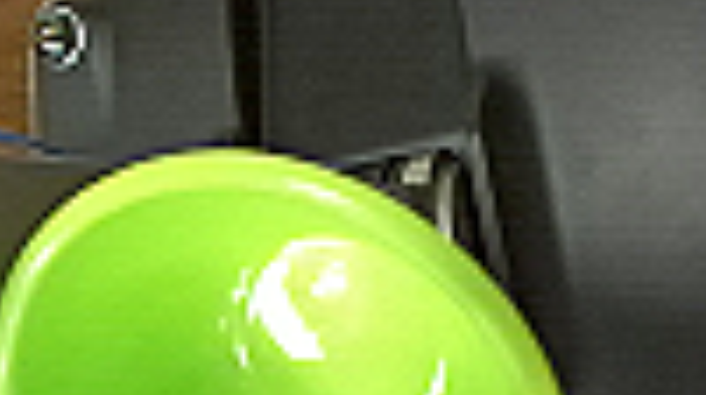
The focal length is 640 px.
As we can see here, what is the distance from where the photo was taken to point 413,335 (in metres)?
0.150

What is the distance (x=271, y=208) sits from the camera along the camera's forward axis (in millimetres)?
139

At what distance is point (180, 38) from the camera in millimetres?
546

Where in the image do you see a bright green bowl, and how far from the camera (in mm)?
(271, 335), 167 mm

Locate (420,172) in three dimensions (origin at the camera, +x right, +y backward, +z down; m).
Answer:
(0.036, -0.335, -0.013)

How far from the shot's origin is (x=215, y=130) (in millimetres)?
518

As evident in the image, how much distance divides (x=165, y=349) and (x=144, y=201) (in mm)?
46

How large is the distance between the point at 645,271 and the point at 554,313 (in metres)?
0.059

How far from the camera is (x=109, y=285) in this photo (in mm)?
153

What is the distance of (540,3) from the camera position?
1.294ft

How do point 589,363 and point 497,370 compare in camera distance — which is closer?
point 497,370

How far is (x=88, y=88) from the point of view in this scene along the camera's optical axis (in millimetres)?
592

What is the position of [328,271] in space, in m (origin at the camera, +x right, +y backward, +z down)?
(-0.005, -0.154, 0.018)

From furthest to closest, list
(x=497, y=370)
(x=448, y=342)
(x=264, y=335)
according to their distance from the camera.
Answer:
1. (x=264, y=335)
2. (x=448, y=342)
3. (x=497, y=370)

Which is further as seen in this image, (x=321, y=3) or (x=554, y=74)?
(x=321, y=3)

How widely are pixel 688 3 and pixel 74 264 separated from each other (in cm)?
35.7

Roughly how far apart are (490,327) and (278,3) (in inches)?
18.84

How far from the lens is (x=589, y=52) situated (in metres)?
0.378
